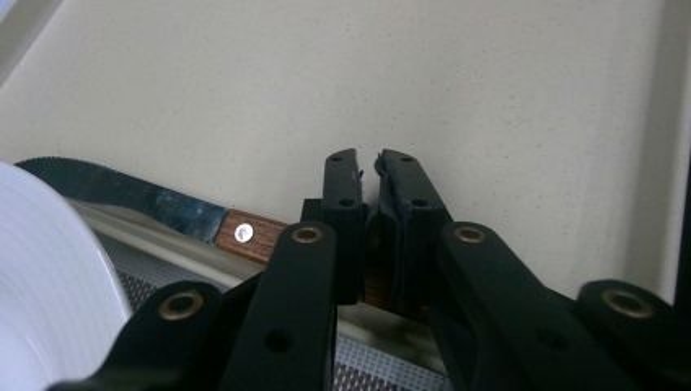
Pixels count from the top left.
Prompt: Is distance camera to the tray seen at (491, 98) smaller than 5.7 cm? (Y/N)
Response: N

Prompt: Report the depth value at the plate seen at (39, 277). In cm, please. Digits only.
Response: 9.3

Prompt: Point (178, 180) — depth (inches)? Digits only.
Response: 5.0

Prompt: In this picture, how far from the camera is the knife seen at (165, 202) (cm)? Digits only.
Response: 12.0

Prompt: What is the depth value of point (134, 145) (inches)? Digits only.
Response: 5.4

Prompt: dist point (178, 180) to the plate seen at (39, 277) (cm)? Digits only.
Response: 4.8

